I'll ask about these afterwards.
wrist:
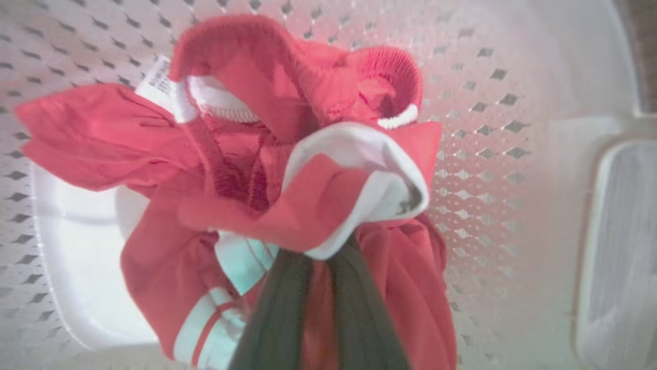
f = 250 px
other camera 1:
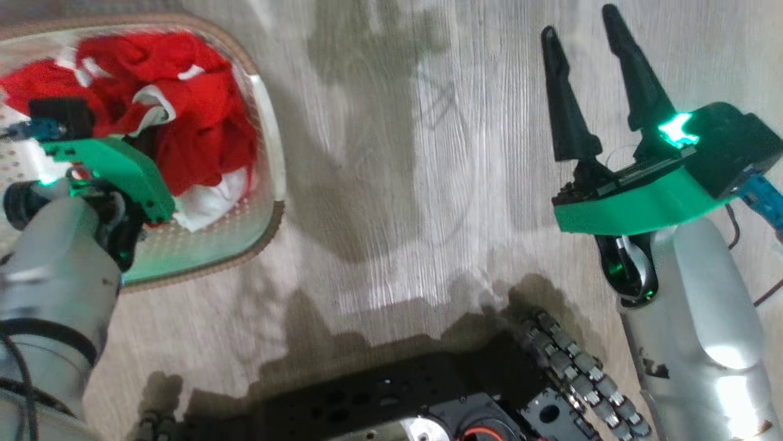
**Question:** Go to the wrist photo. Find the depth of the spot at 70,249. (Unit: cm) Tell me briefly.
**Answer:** Roughly 16.0 cm from the viewpoint.

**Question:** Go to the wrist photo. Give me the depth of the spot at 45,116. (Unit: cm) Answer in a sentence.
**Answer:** The camera is 13.5 cm from the spot at 45,116.

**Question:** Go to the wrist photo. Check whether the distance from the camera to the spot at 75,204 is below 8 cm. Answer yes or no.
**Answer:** No

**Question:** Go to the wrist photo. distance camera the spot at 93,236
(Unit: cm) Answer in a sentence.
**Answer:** I'd say 16.2 cm.

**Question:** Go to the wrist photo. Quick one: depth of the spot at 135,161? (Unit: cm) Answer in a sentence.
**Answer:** It's 15.1 cm away.

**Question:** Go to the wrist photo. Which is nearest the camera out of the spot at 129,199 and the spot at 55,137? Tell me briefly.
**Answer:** Going with the spot at 55,137.

